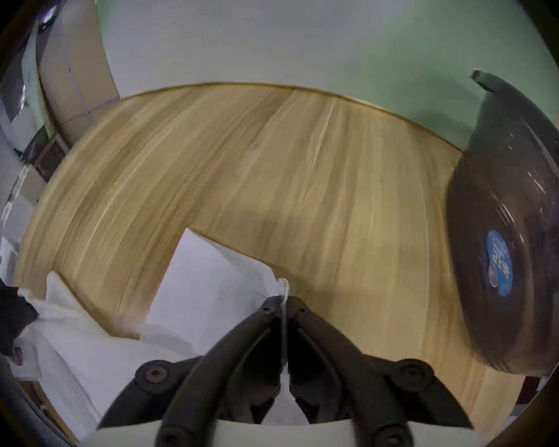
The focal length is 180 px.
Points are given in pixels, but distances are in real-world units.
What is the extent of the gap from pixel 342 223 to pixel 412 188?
0.11 meters

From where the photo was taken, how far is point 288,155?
18.6 centimetres

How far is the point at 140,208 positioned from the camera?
15.5 centimetres

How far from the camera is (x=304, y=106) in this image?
0.24m

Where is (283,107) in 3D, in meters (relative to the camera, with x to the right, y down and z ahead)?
(0.005, -0.172, 0.236)

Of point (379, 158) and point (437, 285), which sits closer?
point (437, 285)

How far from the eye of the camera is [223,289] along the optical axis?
124 mm

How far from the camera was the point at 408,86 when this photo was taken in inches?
7.72

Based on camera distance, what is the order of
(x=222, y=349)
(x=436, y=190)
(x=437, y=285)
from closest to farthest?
(x=222, y=349) < (x=437, y=285) < (x=436, y=190)

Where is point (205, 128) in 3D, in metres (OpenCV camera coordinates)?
(-0.102, -0.129, 0.213)

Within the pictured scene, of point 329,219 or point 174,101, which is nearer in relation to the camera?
point 329,219

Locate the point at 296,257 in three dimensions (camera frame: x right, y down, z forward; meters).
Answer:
(0.013, 0.026, 0.136)

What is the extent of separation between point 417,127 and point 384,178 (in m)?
0.20

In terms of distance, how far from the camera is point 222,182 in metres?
0.17

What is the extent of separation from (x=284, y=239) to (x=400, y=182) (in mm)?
151

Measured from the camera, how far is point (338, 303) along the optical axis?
119mm

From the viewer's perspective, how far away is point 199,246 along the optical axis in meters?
0.14

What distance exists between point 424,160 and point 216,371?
12.22 inches

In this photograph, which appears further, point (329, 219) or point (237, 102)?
point (237, 102)

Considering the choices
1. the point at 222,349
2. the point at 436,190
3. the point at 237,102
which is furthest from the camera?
the point at 237,102

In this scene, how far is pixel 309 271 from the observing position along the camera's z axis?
0.13m

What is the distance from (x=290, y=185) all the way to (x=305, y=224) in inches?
1.68

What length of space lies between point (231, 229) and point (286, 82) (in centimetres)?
29.5
